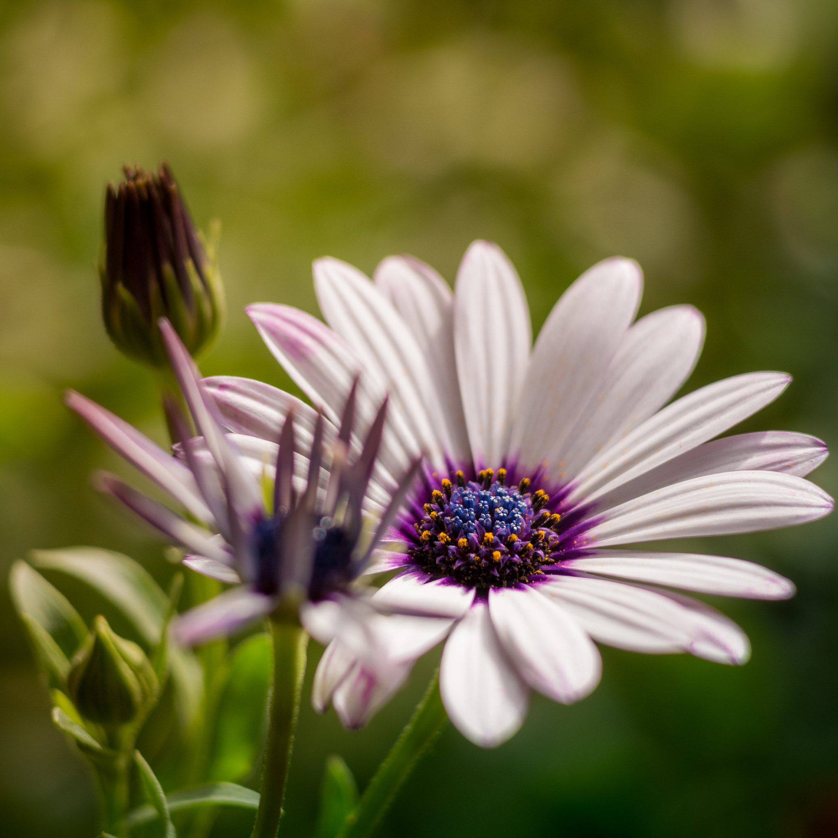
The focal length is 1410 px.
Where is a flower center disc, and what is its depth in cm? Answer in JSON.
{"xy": [486, 532], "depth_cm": 14.1}
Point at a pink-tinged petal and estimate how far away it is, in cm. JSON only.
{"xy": [728, 461], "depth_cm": 12.9}
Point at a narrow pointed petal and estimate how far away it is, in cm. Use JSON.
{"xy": [687, 571], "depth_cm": 11.6}
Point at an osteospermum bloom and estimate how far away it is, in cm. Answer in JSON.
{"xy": [260, 503], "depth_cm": 10.6}
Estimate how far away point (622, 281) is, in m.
0.143
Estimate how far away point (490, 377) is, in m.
0.149
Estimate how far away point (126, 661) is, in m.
0.121
